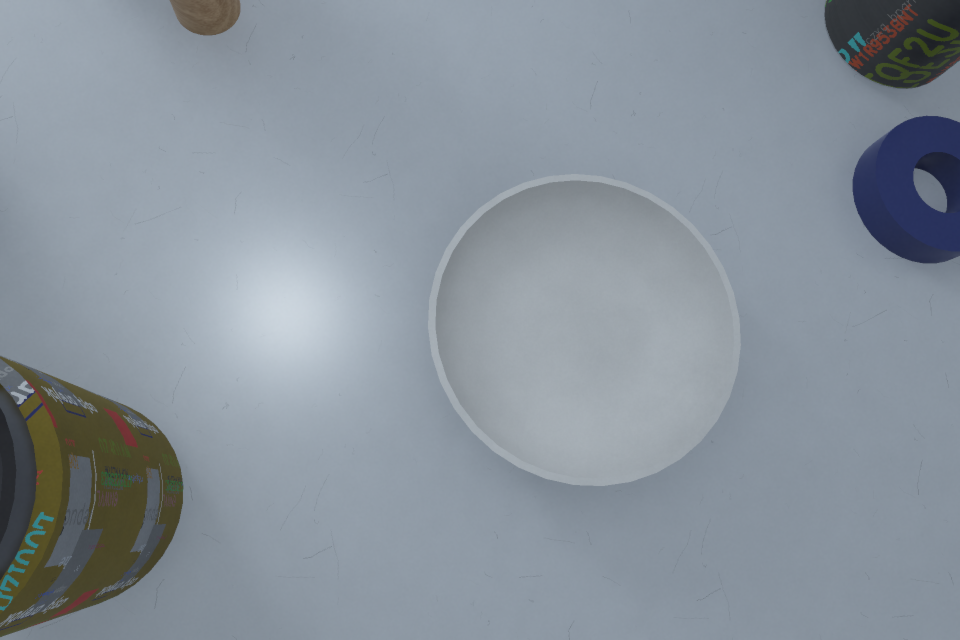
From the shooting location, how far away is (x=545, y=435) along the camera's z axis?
0.332 metres

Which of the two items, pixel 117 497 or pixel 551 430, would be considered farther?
pixel 551 430

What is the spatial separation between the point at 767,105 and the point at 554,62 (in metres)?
0.112

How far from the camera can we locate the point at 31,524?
187 mm

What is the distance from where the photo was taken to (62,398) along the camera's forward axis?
8.55 inches

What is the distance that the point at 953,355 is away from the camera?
0.376 meters

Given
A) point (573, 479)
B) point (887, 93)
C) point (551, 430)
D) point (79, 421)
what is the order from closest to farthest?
point (79, 421), point (573, 479), point (551, 430), point (887, 93)

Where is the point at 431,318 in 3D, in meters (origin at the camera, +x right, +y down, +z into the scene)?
(-0.020, -0.001, 0.317)

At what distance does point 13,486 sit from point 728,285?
0.896 feet

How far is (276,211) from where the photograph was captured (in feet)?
1.151

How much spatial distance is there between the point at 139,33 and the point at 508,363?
0.231m

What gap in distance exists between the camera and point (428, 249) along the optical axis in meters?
0.356

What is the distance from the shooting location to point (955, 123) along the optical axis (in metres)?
0.385

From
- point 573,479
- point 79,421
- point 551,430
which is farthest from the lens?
point 551,430

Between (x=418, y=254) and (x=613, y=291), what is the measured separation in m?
0.091

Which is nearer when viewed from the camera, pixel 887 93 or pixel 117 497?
pixel 117 497

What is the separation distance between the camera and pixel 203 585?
311 mm

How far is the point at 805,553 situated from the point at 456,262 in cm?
20.1

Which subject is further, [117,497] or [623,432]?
[623,432]

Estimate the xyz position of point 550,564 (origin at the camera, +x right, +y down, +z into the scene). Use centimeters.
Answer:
(3.0, 10.4, 32.9)

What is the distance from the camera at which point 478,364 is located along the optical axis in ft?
1.105

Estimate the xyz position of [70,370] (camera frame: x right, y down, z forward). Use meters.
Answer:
(-0.171, 0.021, 0.324)

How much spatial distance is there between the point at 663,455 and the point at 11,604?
230mm
